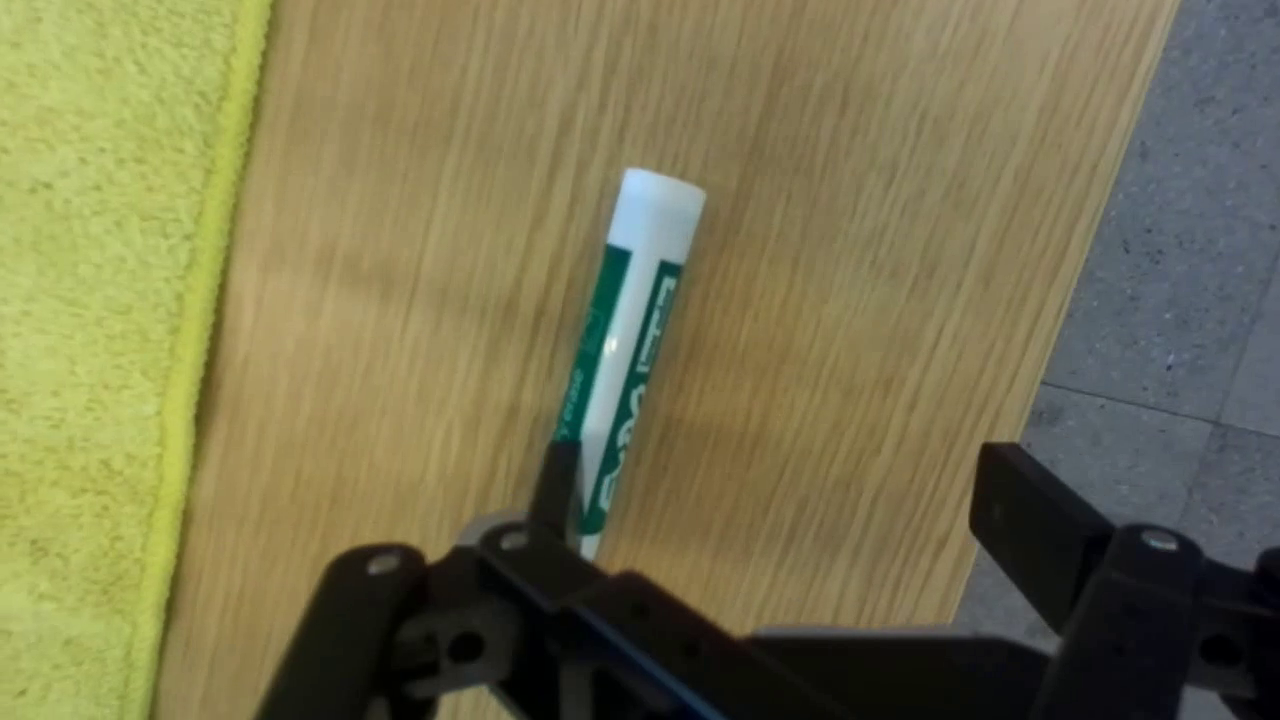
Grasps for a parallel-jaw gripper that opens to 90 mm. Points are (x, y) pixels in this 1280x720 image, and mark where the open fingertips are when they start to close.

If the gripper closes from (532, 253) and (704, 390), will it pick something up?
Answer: Yes

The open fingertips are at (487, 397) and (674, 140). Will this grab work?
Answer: No

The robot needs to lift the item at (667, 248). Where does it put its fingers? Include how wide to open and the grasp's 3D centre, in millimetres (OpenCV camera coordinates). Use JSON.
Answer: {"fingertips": [[537, 296], [704, 345]], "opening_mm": 40, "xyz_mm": [-5, -10, 168]}

